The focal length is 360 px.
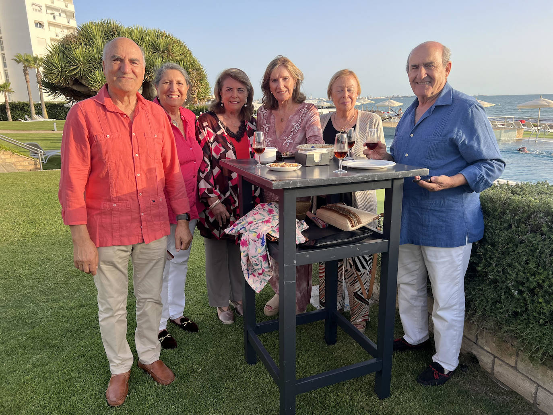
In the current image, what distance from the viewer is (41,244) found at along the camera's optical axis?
523 cm

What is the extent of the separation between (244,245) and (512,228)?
1703 mm

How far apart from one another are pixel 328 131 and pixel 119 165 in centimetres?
190

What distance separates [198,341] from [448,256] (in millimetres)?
2050

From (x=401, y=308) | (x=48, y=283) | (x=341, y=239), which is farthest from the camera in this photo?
(x=48, y=283)

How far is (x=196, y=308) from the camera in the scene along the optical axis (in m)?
3.57

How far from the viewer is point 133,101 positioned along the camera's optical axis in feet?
7.25

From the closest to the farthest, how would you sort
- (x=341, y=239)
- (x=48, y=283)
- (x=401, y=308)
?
(x=341, y=239), (x=401, y=308), (x=48, y=283)

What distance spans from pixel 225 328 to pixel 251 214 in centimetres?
142

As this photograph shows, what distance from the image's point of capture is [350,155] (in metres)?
2.90

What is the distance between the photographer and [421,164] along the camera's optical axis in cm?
233

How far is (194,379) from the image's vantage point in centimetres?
254

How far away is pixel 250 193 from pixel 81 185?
1.06 meters

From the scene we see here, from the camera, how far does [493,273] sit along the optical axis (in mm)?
2385

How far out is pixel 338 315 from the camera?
2.83 m

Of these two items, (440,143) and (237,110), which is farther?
(237,110)

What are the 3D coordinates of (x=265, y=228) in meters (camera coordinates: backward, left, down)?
(-2.12, 0.06, 0.13)

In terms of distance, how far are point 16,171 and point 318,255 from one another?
488 inches

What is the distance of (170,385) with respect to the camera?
2482 millimetres

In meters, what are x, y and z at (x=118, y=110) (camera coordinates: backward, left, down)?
(-2.10, 0.92, -0.56)

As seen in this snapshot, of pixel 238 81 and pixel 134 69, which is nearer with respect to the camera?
pixel 134 69

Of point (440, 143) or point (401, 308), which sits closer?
point (440, 143)

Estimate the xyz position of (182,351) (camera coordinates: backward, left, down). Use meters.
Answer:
(-2.87, 0.75, 1.14)
